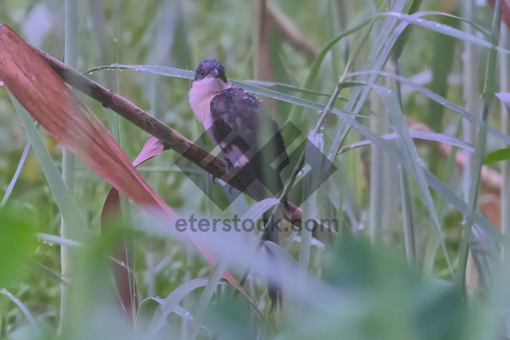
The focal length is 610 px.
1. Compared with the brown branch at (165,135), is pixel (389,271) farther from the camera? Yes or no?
no
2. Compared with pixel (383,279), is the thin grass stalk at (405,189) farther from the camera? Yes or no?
yes
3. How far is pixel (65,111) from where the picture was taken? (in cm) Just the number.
59.1
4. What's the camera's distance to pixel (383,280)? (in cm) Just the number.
35.5
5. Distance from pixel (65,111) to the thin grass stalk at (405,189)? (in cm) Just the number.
38.5
